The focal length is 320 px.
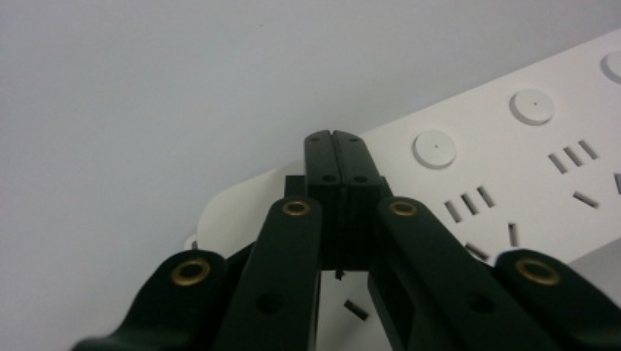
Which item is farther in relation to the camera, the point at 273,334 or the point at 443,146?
the point at 443,146

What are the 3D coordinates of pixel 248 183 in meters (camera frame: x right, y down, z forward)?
(-0.022, 0.003, 0.111)

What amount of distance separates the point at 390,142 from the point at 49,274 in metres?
0.150

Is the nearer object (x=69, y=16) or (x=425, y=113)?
(x=425, y=113)

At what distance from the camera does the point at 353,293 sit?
0.302 feet

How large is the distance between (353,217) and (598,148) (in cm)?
9.6

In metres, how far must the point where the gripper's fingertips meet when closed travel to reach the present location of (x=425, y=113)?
0.044

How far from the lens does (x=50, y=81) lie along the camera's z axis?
6.81 inches

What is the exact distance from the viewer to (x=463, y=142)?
0.374 ft

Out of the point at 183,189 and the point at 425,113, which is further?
the point at 183,189

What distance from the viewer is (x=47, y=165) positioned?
0.501 feet

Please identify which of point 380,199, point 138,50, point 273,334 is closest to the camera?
point 273,334

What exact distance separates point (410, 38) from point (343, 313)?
0.148 metres

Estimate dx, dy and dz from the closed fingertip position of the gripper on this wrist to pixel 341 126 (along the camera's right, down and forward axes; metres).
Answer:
(0.010, -0.019, 0.047)

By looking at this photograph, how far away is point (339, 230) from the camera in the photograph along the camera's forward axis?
3.33 inches

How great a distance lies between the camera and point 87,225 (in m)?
0.140

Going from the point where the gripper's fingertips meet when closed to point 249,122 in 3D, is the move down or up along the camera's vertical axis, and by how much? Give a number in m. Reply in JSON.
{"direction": "up", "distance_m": 0.022}

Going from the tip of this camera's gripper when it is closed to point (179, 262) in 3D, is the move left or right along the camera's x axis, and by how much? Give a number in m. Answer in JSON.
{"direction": "left", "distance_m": 0.031}

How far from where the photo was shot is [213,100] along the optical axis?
0.164m

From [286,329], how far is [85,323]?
4.76 inches

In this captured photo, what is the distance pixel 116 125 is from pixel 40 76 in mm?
61

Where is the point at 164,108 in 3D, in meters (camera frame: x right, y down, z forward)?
(-0.075, -0.034, 0.163)

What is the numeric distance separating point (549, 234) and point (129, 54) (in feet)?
0.699

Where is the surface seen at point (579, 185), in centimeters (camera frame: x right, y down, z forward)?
(9.0, 0.3, 10.6)

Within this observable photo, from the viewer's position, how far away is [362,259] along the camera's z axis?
86mm

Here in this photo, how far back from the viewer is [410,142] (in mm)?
115

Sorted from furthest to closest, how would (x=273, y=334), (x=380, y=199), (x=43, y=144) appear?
(x=43, y=144), (x=380, y=199), (x=273, y=334)
